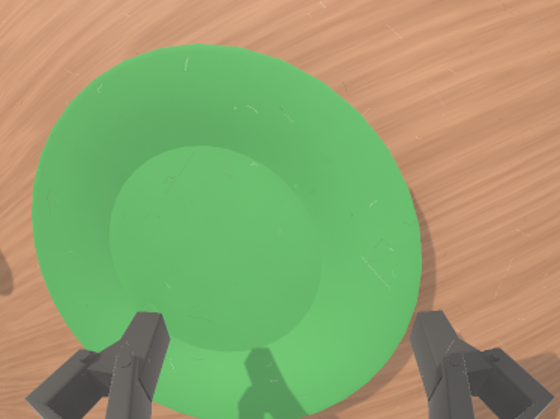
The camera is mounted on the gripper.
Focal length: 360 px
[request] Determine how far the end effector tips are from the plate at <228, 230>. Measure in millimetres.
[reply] 53 mm away.
